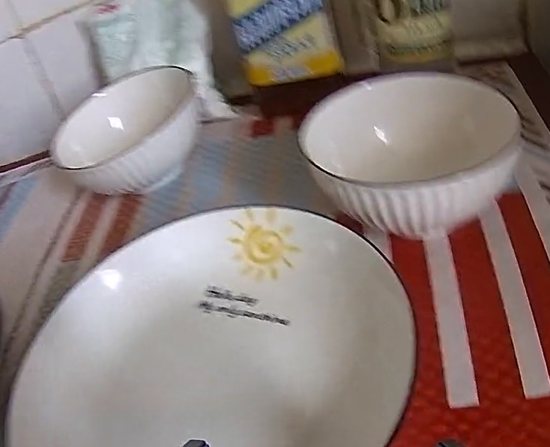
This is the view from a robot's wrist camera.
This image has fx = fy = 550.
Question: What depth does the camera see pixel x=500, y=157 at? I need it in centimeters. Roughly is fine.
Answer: 25 cm.

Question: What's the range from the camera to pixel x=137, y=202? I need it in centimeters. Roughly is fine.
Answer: 41 cm.

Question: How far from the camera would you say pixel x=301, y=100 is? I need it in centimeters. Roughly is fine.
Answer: 44 cm.

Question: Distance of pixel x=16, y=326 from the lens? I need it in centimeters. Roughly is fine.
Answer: 35 cm.

